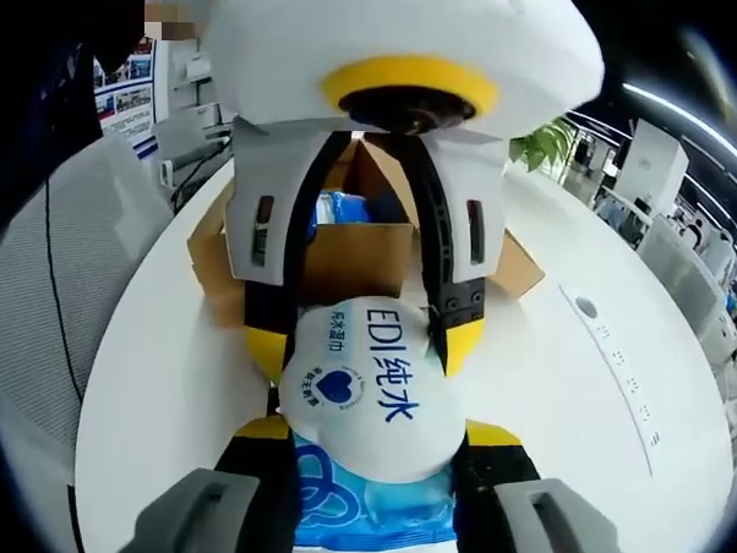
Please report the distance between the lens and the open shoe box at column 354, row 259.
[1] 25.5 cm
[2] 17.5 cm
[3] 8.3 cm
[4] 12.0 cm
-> 2
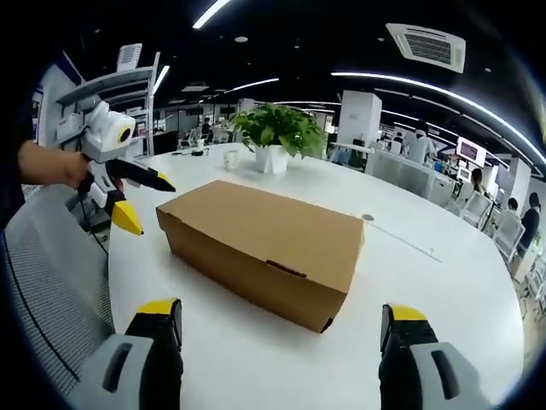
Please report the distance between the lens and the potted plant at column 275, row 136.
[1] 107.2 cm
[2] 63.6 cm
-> 2
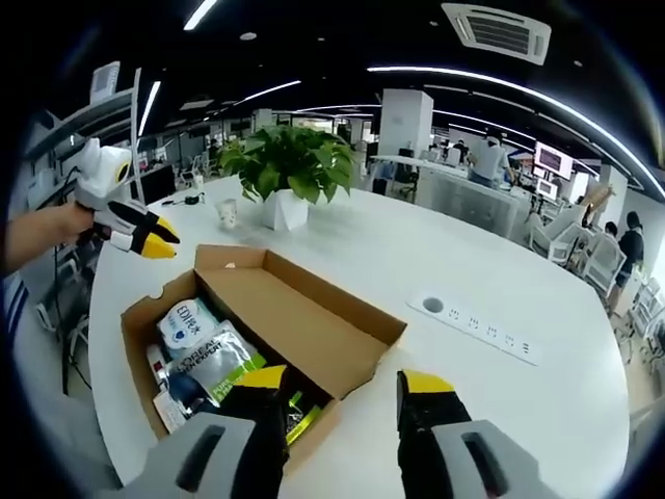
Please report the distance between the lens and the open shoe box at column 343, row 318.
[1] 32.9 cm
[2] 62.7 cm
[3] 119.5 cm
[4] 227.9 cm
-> 1
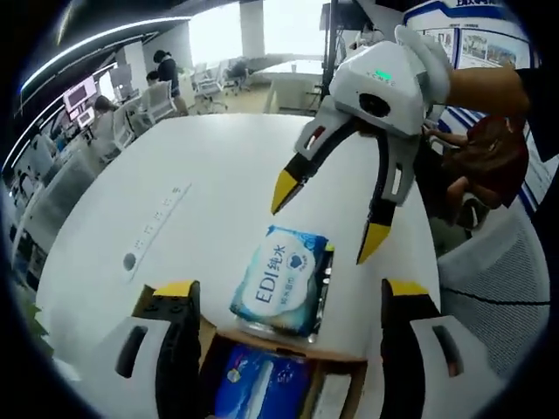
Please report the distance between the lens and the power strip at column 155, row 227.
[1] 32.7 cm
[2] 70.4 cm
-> 1
